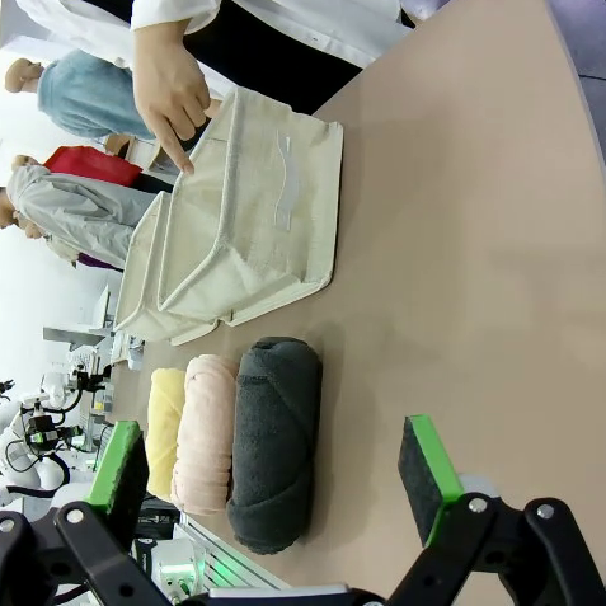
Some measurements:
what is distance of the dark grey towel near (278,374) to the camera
The dark grey towel near (278,374) sits about 0.420 meters away.
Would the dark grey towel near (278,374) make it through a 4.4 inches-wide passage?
Yes
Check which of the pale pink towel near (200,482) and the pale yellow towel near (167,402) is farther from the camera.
Probably the pale yellow towel.
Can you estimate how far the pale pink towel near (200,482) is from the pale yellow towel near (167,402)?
Approximately 0.211 meters.
